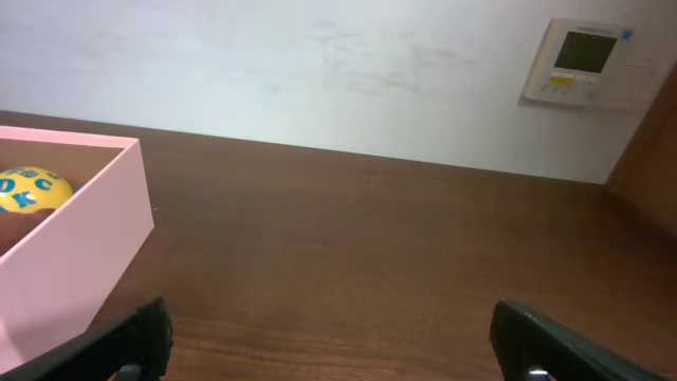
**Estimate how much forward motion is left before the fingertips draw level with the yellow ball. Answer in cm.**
18.9 centimeters

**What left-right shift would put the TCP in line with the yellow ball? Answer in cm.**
left: 25.5 centimeters

